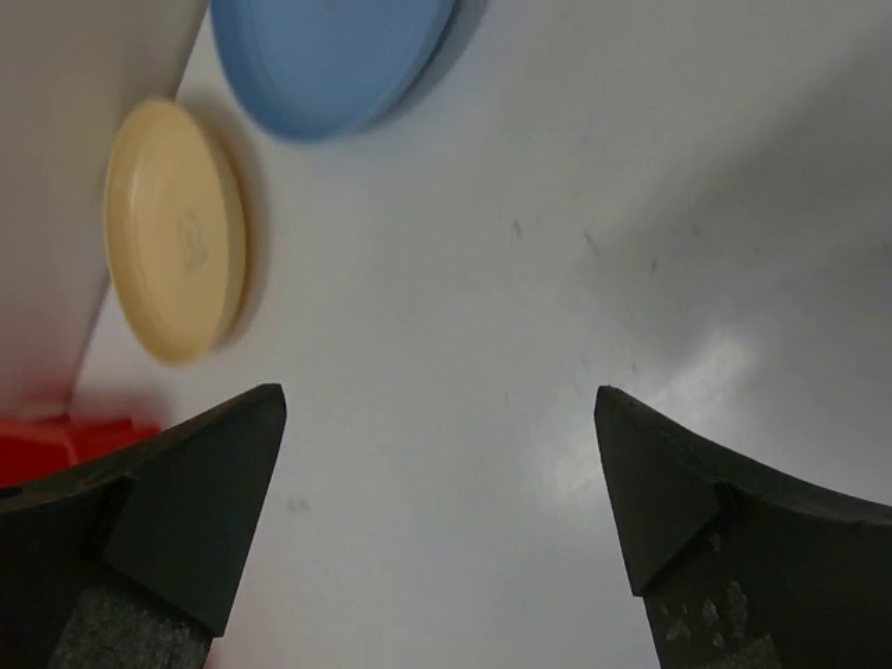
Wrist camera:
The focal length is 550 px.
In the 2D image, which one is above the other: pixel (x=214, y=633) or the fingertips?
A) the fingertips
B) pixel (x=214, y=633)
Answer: A
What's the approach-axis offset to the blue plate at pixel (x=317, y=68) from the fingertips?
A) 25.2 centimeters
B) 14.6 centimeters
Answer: A
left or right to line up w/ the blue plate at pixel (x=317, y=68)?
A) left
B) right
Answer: A
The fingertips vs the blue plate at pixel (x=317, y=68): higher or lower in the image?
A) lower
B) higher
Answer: A
